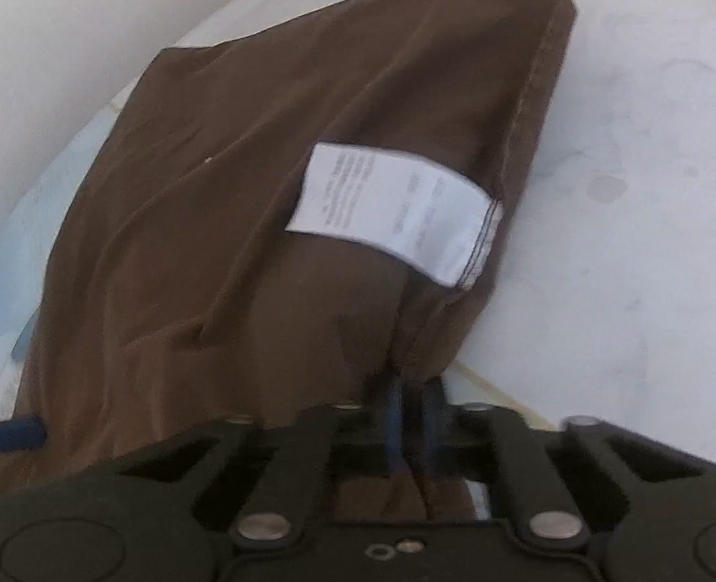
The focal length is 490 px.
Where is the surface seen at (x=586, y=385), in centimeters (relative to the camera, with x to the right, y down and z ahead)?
(8.6, 3.7, 17.2)

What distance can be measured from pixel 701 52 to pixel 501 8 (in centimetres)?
13.8

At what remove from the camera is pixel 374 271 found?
0.528ft

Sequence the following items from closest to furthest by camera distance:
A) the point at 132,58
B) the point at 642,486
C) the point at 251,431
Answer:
1. the point at 642,486
2. the point at 251,431
3. the point at 132,58

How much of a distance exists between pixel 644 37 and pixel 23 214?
51.3 cm

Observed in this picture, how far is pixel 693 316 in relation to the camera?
0.543ft

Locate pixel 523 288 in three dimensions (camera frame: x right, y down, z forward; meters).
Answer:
(0.068, -0.001, 0.199)

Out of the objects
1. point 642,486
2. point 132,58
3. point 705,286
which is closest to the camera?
point 642,486

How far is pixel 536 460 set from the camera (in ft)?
0.242

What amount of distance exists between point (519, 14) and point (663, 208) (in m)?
0.109

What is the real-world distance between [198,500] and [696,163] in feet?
0.782

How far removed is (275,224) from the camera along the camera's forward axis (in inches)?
7.28

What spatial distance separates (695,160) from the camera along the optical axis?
0.191 meters

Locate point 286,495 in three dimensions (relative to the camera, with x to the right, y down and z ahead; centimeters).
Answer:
(-1.1, 2.9, 6.7)

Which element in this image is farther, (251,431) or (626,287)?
(626,287)

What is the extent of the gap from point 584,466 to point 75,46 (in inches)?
20.33

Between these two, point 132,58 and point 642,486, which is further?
point 132,58

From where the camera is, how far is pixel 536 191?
0.215 meters

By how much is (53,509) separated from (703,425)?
194mm

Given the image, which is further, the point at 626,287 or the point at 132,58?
the point at 132,58

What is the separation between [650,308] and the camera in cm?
17.4

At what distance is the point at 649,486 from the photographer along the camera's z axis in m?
0.059

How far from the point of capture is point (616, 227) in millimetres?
193
